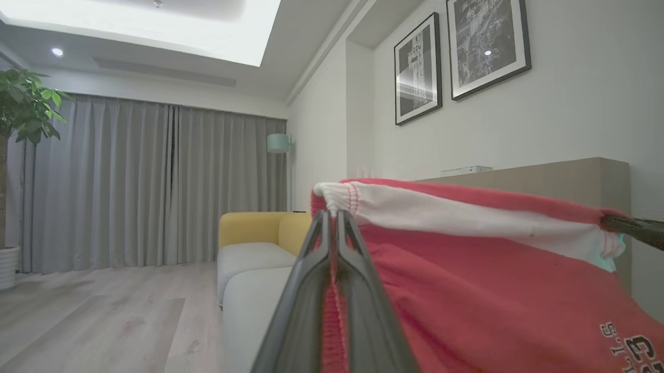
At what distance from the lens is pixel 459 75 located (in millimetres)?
1432

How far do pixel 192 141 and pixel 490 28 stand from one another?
3370 mm

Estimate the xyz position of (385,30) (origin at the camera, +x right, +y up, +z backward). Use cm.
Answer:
(42.5, 134.7, -200.9)

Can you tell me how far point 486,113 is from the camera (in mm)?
1307

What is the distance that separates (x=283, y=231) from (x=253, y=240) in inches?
15.77

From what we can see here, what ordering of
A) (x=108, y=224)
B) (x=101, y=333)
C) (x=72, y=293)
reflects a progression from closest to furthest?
(x=101, y=333), (x=72, y=293), (x=108, y=224)

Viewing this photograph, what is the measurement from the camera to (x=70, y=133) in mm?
2753

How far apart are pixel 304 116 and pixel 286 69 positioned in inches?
22.39

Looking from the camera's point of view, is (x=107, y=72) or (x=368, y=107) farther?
(x=107, y=72)

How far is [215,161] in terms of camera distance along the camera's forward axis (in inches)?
134.68

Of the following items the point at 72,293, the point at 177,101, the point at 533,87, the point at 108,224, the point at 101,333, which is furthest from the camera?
the point at 177,101

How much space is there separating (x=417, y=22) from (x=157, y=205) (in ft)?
11.045

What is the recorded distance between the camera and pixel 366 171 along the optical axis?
7.031 ft

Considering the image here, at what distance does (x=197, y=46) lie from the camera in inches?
82.72

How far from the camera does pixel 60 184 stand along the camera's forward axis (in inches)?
106.10

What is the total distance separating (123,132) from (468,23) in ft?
12.078

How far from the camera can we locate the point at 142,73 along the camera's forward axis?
298.8cm

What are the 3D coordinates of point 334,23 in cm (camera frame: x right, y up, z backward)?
(1.4, 155.1, -221.7)

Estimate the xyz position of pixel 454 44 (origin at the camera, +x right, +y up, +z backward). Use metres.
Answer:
(0.713, 0.906, -1.463)

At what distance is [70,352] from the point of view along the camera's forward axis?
3.919ft

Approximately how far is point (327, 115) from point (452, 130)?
4.235 feet

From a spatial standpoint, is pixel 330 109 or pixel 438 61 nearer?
pixel 438 61

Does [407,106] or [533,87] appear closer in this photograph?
[533,87]
